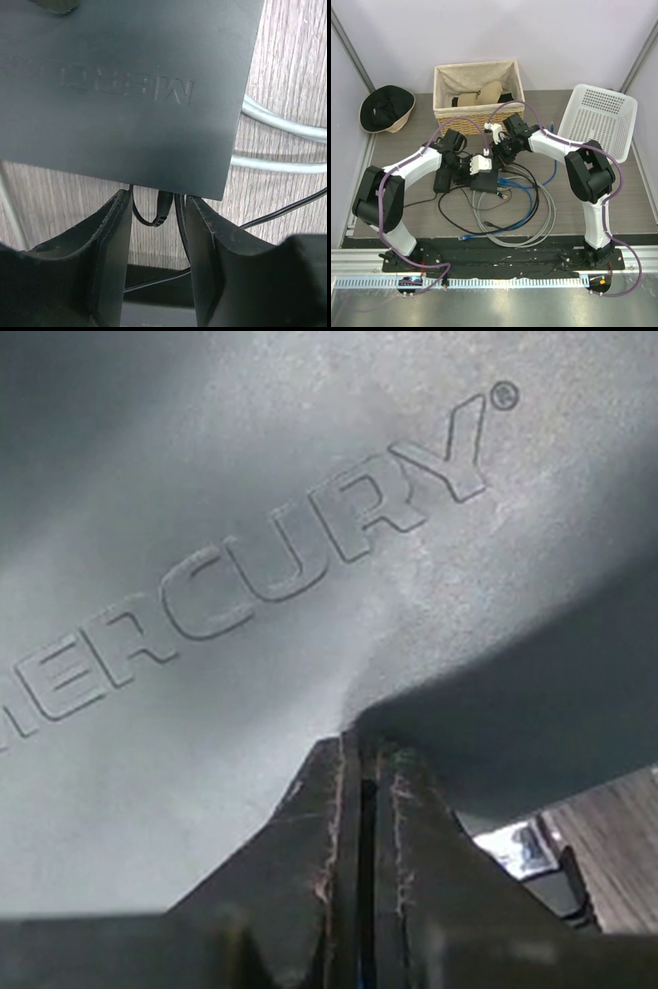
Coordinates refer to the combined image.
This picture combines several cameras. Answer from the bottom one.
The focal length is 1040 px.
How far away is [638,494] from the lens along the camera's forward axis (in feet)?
0.421

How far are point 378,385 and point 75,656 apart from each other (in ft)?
0.211

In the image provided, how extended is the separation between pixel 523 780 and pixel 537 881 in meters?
0.026

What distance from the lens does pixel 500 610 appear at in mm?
138

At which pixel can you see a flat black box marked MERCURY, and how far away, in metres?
(261, 515), 0.147 metres

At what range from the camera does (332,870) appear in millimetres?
95

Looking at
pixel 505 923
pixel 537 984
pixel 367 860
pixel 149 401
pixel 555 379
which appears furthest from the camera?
pixel 149 401

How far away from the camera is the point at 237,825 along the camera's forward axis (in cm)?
16.2

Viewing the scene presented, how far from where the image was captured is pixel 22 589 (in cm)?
16.4

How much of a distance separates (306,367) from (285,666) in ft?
0.139

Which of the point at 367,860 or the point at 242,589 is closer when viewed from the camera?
the point at 367,860

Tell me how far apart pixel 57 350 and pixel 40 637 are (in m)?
0.044

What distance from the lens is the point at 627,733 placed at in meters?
0.137

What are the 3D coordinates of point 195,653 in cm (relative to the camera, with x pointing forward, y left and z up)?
(15.7, 2.0, 0.1)

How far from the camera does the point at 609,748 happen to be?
5.45 inches

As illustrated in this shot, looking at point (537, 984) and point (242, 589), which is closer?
point (537, 984)

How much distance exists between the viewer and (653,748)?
0.448 ft

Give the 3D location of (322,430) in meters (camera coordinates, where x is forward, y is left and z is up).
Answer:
(0.141, 0.001, 0.031)
